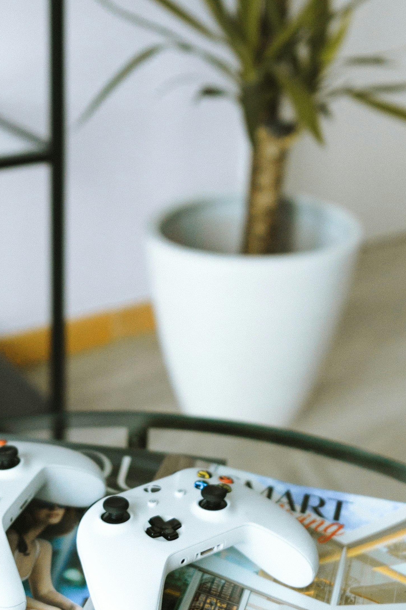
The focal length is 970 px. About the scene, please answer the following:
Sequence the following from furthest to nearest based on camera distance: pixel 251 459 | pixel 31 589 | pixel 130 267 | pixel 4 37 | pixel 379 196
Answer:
pixel 379 196, pixel 130 267, pixel 4 37, pixel 251 459, pixel 31 589

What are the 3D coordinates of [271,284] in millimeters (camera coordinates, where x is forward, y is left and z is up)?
(1647, -114, 36)

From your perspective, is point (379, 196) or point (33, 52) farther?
point (379, 196)

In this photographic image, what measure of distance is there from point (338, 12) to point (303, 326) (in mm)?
606

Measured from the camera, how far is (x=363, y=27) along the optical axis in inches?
93.7

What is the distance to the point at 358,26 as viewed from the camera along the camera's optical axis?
2.36m

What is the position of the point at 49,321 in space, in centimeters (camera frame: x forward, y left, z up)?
(205, 32, -3)

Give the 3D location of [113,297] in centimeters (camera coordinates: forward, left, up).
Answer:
(212, 20, 2)

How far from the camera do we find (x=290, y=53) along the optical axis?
5.51ft

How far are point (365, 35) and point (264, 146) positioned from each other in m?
0.82

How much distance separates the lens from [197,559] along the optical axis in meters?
0.81

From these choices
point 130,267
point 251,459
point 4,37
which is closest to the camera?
point 251,459

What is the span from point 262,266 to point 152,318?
61cm

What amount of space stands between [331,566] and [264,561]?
0.06 metres

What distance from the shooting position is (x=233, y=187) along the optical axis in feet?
7.30

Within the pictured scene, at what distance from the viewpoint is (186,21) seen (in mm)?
1633

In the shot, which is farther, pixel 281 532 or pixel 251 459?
pixel 251 459

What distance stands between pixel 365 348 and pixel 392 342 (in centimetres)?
7

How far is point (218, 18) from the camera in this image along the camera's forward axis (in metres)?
1.63

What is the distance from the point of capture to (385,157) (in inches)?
103

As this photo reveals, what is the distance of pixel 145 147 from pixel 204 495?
4.27 ft

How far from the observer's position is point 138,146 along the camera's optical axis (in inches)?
79.5

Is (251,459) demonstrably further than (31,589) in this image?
Yes
